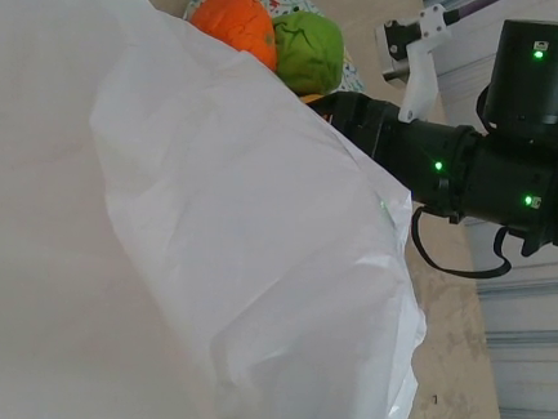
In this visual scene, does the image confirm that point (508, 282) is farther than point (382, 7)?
Yes

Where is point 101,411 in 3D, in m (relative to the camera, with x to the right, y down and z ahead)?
(-0.102, 0.116, 0.282)

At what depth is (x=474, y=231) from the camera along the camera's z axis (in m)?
0.759

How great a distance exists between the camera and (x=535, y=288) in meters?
0.711

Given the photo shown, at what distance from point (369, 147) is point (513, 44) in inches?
3.99

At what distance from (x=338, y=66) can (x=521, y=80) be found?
0.532 ft

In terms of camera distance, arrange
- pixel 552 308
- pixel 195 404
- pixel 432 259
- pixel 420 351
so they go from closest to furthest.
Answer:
pixel 195 404, pixel 420 351, pixel 432 259, pixel 552 308

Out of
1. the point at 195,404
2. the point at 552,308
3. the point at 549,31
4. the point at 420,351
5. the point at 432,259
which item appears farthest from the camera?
the point at 552,308

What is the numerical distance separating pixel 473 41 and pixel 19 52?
2.173ft

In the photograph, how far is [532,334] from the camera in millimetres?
714

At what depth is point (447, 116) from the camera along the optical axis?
0.788 meters

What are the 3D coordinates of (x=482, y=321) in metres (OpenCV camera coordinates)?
(0.287, 0.158, 0.697)

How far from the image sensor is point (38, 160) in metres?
0.280

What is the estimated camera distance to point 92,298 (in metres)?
0.287

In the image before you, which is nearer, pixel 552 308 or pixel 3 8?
pixel 3 8

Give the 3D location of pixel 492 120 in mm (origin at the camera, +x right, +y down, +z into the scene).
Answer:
(130, -54, 306)

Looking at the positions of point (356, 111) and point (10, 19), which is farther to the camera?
point (356, 111)

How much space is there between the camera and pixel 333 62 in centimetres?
41.0

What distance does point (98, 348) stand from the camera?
0.286 m

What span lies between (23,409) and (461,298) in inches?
21.84

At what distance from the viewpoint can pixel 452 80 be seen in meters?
0.779

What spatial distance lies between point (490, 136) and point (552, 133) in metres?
0.036

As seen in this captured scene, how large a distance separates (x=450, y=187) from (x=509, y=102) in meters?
0.061
